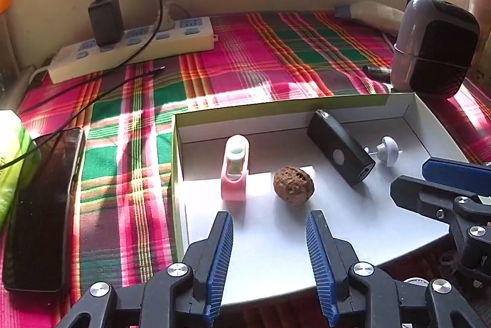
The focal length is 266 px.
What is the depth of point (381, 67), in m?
0.336
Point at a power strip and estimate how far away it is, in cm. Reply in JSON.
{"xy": [132, 48], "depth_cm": 30.5}
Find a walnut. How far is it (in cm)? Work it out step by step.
Location: (294, 183)
Endpoints: (278, 170), (307, 199)
Apparent size = √((307 - 278)² + (199 - 170)²) = 41 px
Real size ≈ 3.0 cm
Distance = focal length · real size / apparent size = 266 · 3.0 / 41 = 19.5 cm
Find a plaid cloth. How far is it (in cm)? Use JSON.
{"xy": [132, 203], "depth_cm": 18.3}
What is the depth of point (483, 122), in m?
0.299
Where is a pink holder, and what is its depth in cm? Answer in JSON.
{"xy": [235, 175], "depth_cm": 18.4}
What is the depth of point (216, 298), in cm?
7.5
